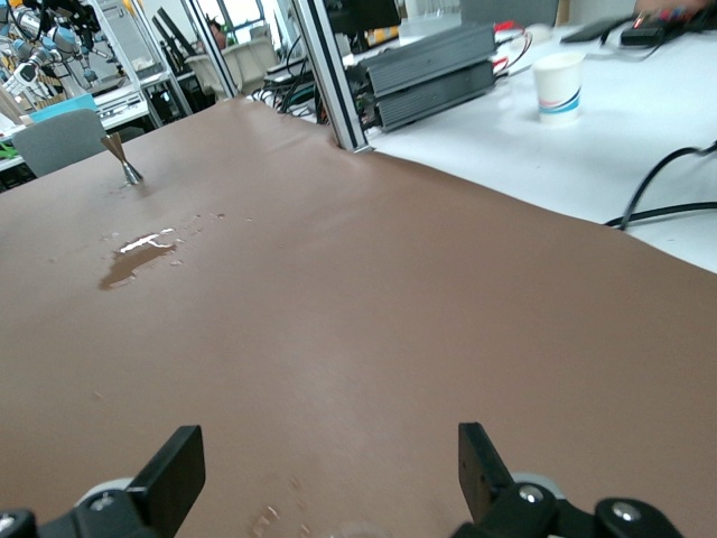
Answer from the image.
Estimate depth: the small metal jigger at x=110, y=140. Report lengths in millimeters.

approximately 1055 millimeters

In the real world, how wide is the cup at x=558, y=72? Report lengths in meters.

approximately 0.058 meters

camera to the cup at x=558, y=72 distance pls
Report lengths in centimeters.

approximately 58.9 centimeters

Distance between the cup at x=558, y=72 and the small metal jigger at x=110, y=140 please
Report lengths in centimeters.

approximately 100.2 centimeters

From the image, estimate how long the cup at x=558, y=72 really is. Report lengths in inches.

approximately 3.8 inches

